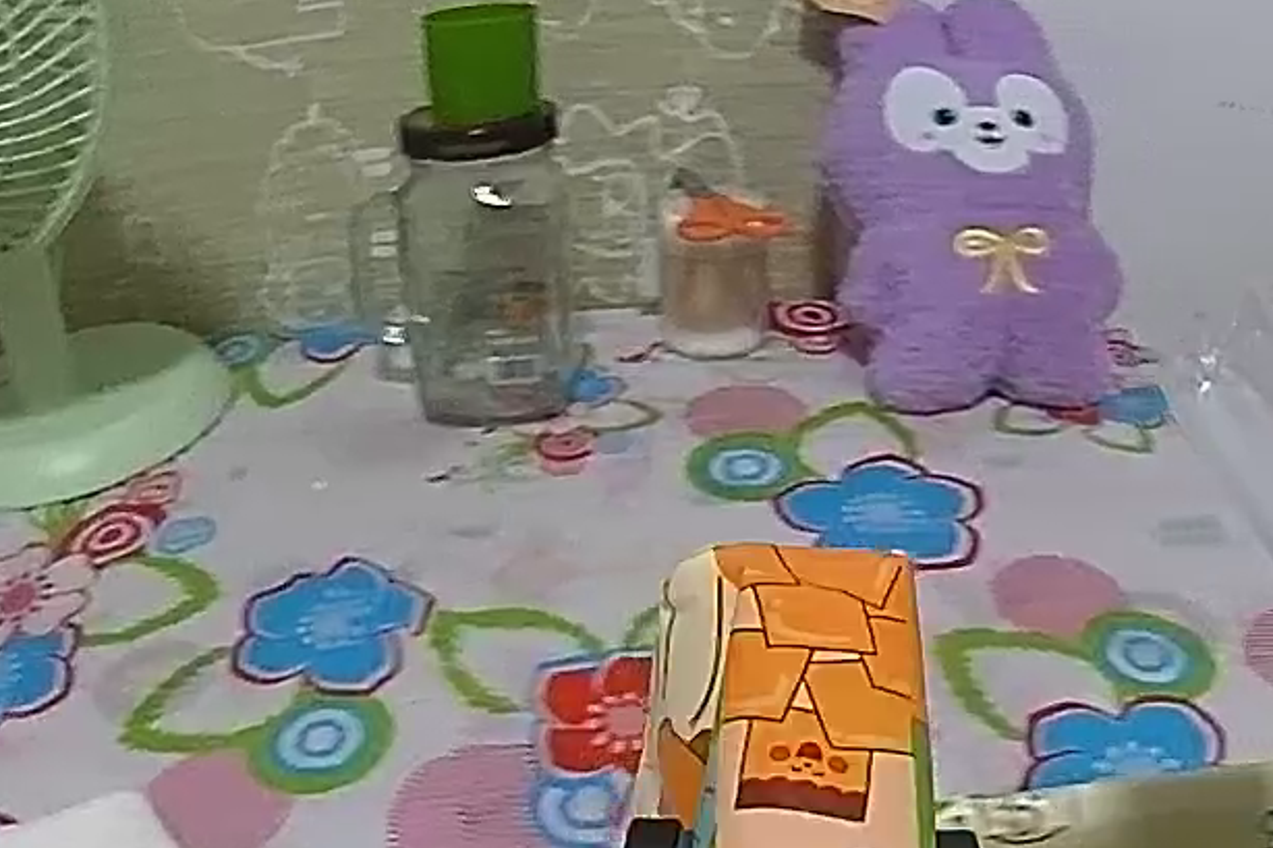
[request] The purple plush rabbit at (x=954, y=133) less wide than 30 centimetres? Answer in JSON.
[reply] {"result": true}
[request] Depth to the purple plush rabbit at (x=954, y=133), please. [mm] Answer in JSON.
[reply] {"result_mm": 588}
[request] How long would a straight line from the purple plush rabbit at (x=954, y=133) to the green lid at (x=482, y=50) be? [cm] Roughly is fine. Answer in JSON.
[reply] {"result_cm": 23}
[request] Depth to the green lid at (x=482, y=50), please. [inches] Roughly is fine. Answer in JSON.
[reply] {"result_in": 20}
